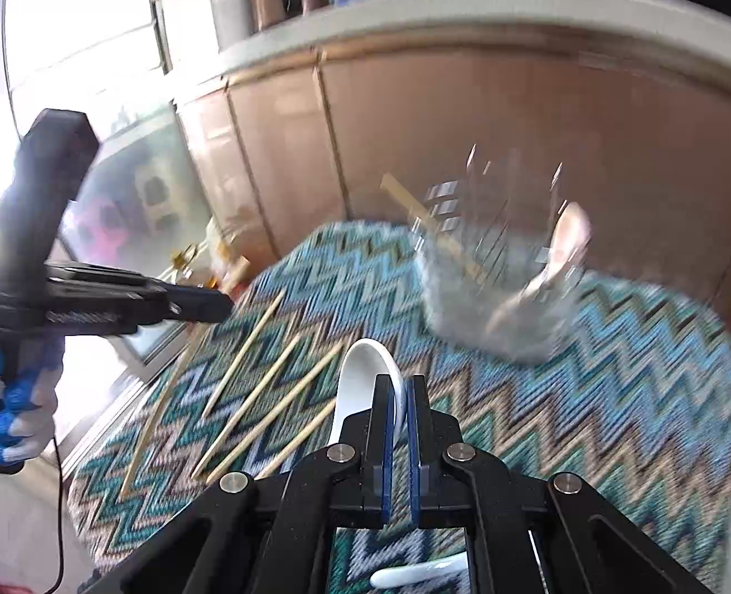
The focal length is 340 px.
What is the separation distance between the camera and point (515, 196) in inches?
14.77

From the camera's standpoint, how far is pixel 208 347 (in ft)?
1.293

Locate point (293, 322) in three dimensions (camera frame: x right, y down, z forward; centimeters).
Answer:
(-8.5, 3.0, 40.0)

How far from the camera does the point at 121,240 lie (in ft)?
3.039

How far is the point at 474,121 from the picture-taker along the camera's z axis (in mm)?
343

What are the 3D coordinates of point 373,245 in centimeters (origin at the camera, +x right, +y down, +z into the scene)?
(1.1, -7.4, 49.1)

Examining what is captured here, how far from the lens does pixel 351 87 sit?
15.98 inches

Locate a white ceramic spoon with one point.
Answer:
(361, 379)

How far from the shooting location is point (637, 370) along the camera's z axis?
0.794 feet

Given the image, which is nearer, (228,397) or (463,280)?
(463,280)

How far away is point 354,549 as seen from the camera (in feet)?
0.666

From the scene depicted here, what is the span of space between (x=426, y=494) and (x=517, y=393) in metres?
0.240

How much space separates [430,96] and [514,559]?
0.425 metres

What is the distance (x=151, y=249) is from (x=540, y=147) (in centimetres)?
118.0

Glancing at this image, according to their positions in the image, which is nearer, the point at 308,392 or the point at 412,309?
the point at 308,392

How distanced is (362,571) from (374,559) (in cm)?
1.4

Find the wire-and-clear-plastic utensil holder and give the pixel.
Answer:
(498, 279)

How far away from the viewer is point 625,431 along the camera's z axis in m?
0.210

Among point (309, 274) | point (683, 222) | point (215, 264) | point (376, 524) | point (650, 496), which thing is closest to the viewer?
point (376, 524)
